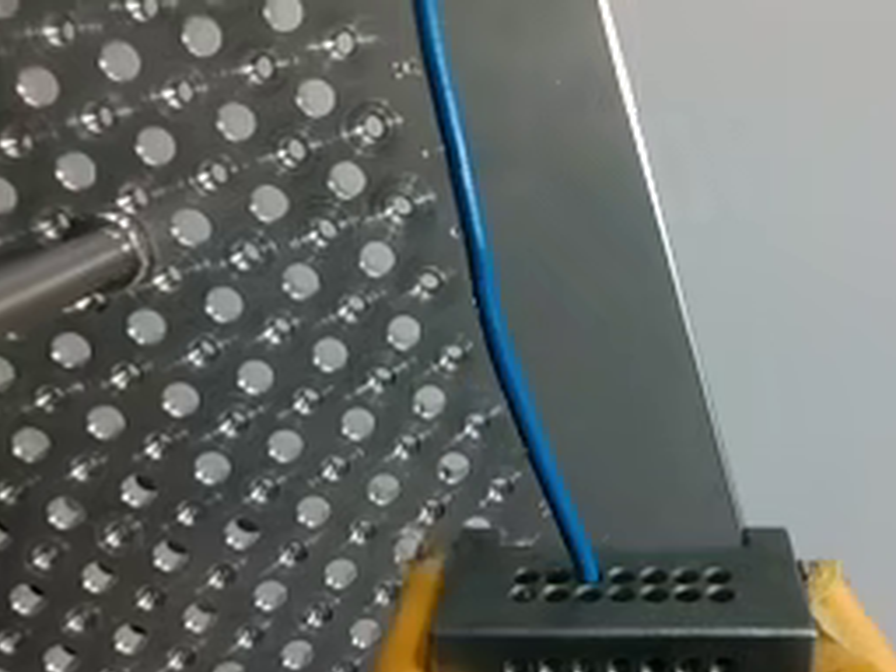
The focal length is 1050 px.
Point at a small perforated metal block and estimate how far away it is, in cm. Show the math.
Pixel: (687, 631)
Endpoints: (435, 621), (809, 616)
Apparent span = sqrt((809 - 435)**2 + (621 - 616)**2) = 374 px
Real span ~ 4.0 cm
Distance from the camera = focal length * real span / apparent span = 1050 * 4.0 / 374 = 11.2 cm
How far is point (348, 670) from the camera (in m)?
0.31
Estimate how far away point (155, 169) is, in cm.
25.5
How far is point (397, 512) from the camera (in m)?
0.29
